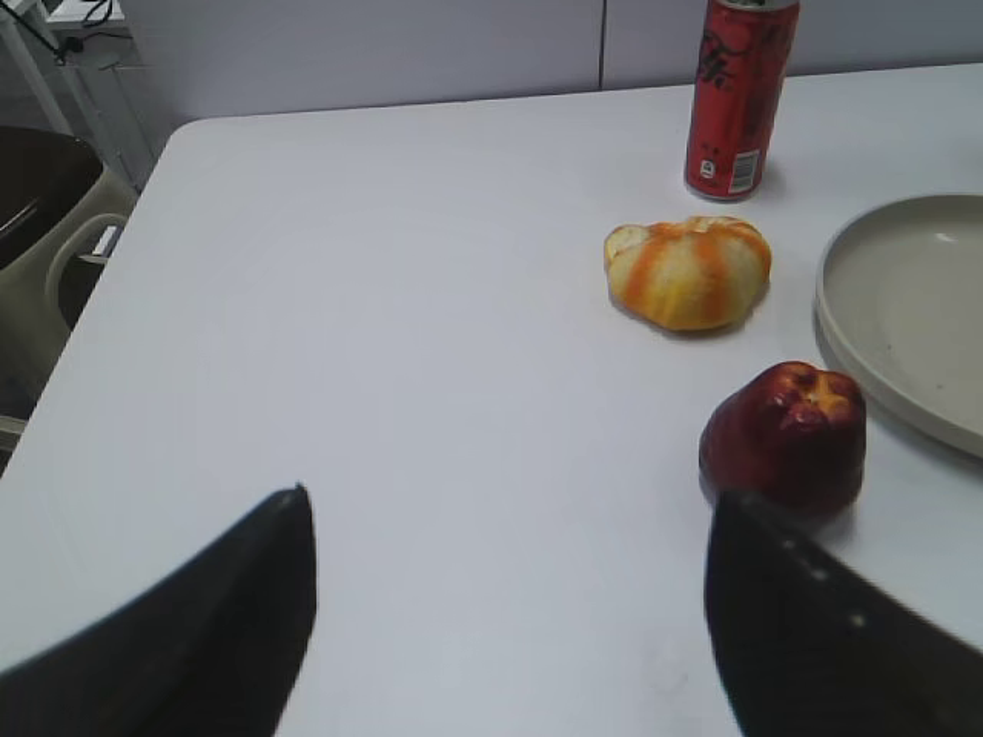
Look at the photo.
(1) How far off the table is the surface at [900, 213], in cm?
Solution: 2.5 centimetres
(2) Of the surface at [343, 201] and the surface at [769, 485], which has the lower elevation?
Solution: The surface at [343, 201]
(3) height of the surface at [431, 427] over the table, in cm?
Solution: 0.0 centimetres
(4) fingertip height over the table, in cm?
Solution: 22.2 centimetres
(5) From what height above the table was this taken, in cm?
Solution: 33.1 centimetres
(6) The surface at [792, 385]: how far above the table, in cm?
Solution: 7.1 centimetres
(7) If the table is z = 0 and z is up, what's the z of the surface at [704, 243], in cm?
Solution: 4.5 centimetres
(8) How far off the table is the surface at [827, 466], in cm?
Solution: 5.1 centimetres
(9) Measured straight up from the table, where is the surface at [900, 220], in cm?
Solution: 2.0 centimetres
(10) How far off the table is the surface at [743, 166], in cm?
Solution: 2.9 centimetres
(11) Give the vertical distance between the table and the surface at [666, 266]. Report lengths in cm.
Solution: 3.8 centimetres
